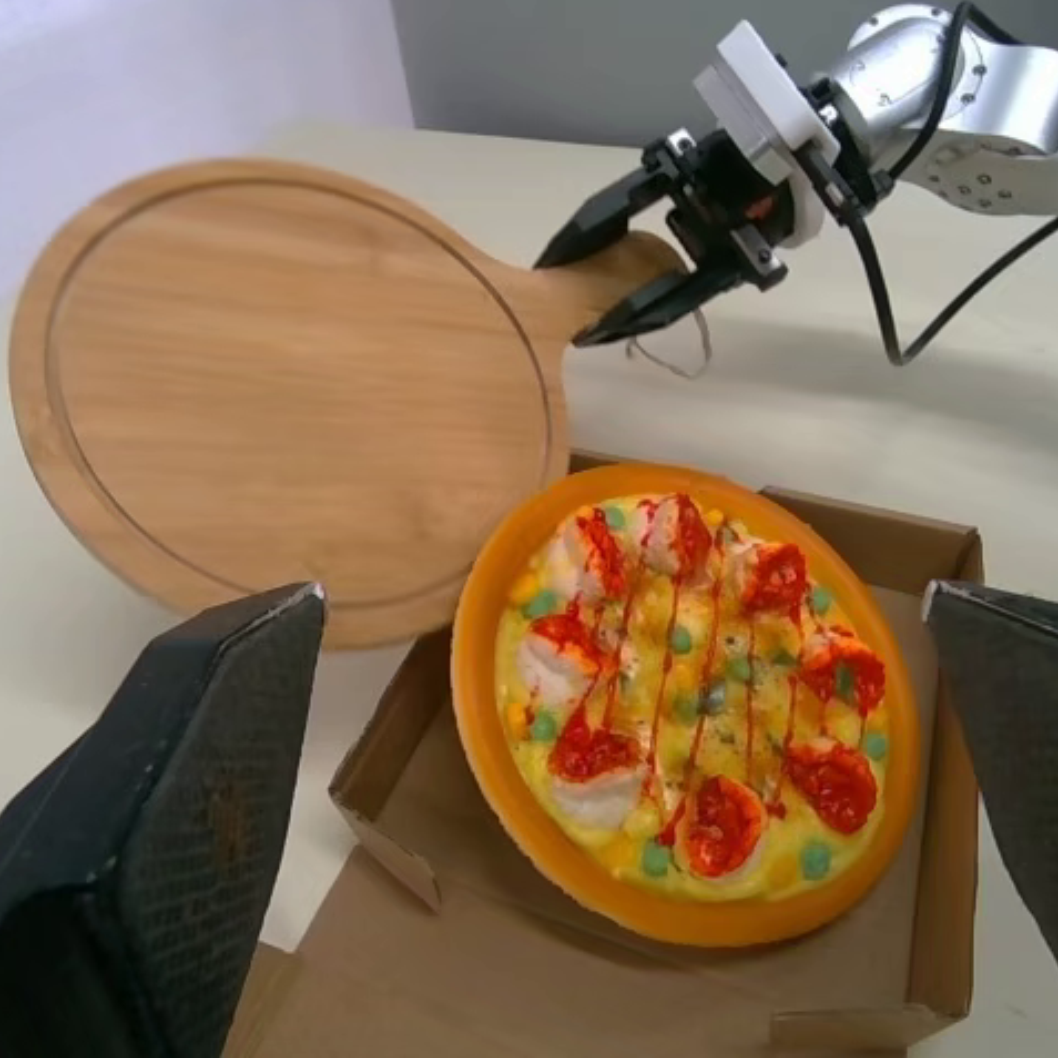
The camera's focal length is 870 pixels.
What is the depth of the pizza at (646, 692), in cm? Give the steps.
Real span ≈ 14.3 cm
Opposite edges: (492, 678), (894, 716)
Apparent span = √((894 − 492)² + (716 − 678)²) = 404 px
Distance = focal length × real span / apparent span = 870 × 14.3 / 404 = 30.8 cm
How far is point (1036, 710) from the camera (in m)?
0.079
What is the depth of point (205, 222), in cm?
30.6
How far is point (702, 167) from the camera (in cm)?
34.9
